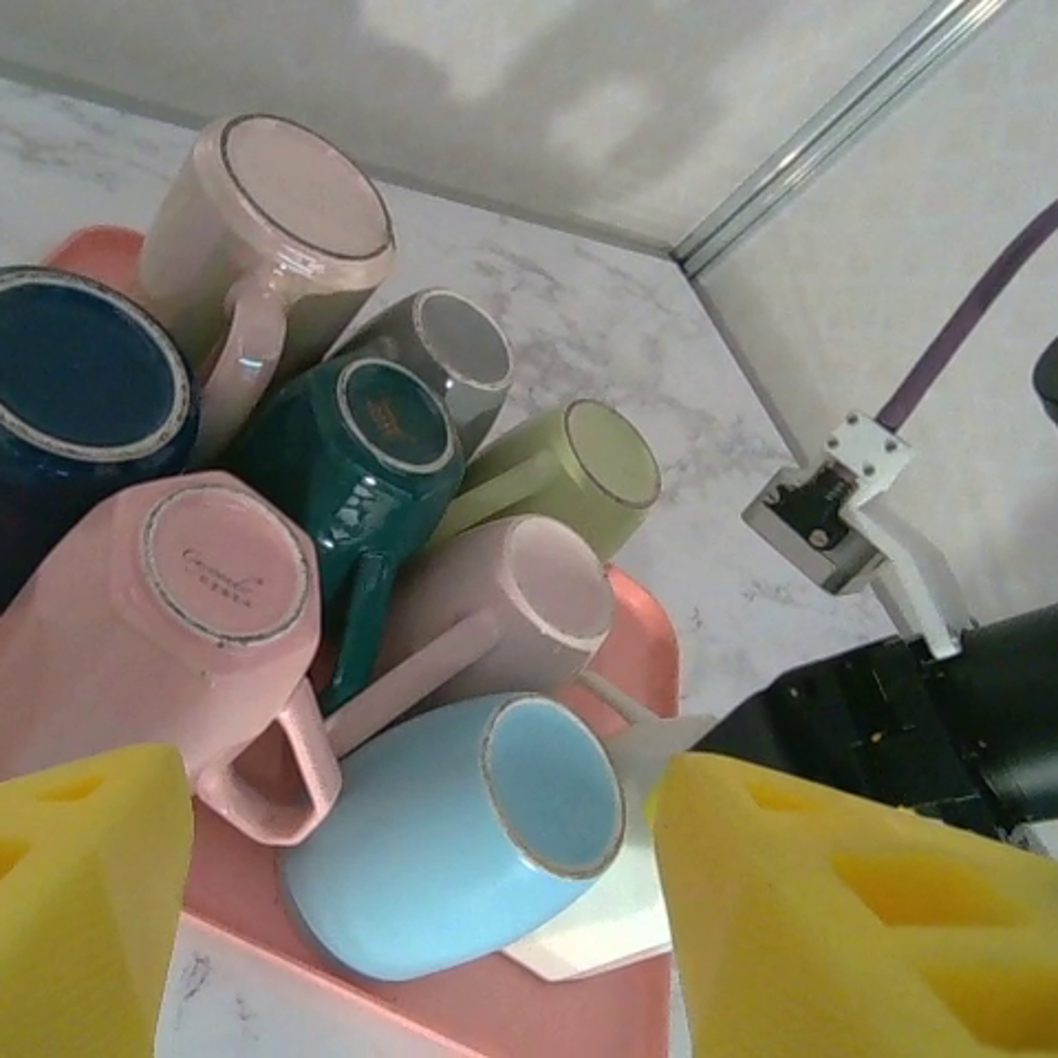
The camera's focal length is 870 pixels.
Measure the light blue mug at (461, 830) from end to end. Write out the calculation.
True size ≈ 12.0 cm
Edge pixels: (294, 914), (607, 758)
Apparent size = √((607 − 294)² + (914 − 758)²) = 350 px
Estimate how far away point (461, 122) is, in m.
0.628
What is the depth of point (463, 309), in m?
0.367
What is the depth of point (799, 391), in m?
0.836
